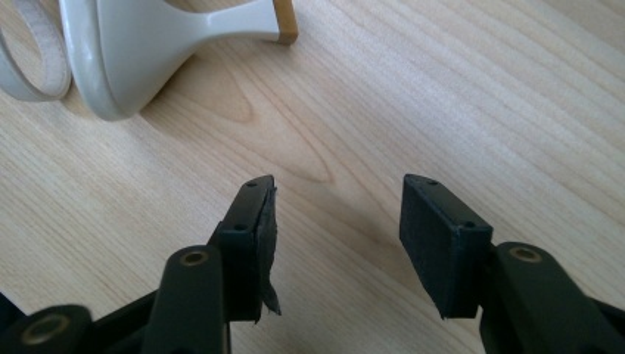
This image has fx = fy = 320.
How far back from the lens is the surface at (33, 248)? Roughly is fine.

13cm.

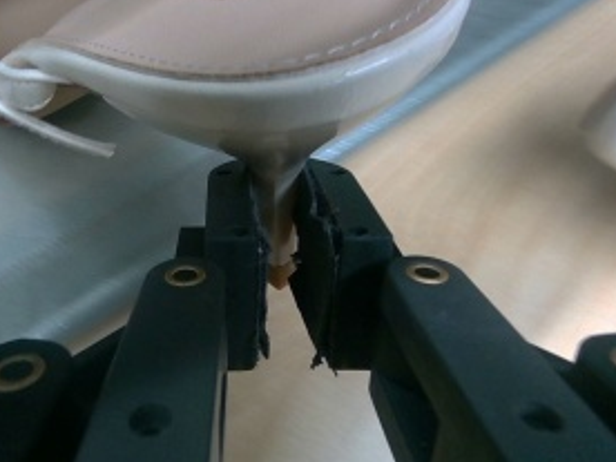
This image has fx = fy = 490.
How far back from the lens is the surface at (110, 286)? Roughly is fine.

14cm.

